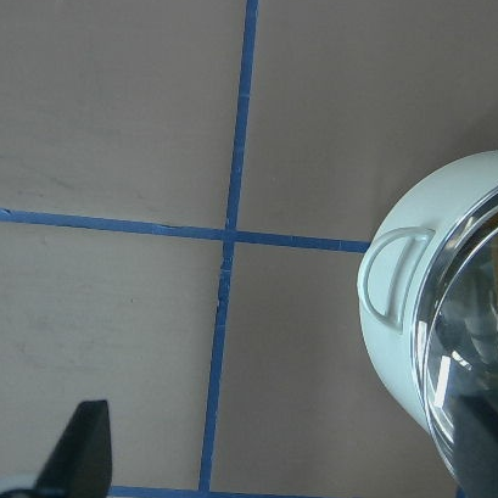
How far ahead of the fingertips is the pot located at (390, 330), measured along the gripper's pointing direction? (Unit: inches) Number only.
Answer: 8.9
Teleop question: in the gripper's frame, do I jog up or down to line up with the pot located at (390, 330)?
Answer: down
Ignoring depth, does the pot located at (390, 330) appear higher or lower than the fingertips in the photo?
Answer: higher
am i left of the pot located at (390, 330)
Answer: yes
